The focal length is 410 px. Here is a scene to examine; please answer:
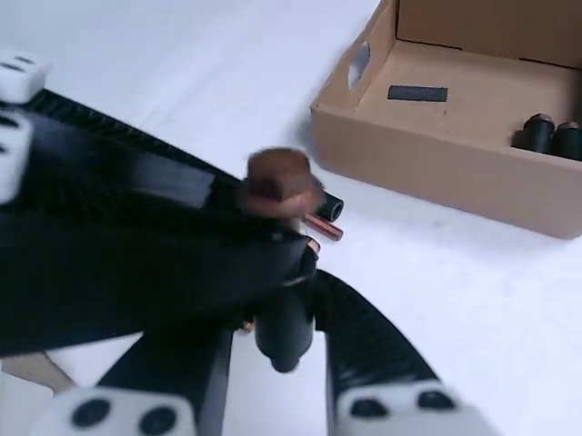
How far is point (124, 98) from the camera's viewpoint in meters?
0.442

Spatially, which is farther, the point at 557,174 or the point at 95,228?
the point at 557,174

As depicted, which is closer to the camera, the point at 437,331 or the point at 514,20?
the point at 437,331

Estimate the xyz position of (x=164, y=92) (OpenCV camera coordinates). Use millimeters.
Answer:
(-144, -135, 439)

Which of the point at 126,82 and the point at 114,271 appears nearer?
the point at 114,271

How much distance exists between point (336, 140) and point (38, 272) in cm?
24.9

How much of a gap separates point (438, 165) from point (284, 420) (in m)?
0.185

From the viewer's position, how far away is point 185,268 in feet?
0.277

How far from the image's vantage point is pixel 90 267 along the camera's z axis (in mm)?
70

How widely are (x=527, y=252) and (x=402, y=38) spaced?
240 mm

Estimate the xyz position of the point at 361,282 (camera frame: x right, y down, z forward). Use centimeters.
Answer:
(4.2, 4.4, 27.9)

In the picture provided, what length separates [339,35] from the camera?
0.453 metres

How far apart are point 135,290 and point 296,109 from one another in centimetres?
33.9

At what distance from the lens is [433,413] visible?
7.5cm

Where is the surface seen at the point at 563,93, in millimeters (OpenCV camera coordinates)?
(223, -106, 347)

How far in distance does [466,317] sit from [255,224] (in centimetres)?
19.8

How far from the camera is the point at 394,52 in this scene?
0.406 meters

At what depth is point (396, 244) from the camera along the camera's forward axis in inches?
11.51

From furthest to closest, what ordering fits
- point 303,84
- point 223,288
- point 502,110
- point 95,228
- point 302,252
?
1. point 303,84
2. point 502,110
3. point 302,252
4. point 223,288
5. point 95,228

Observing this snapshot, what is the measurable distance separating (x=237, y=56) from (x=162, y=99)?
97 mm

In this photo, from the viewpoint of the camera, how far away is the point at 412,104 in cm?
36.9

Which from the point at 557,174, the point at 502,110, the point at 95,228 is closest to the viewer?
the point at 95,228

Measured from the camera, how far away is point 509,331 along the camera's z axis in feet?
0.810
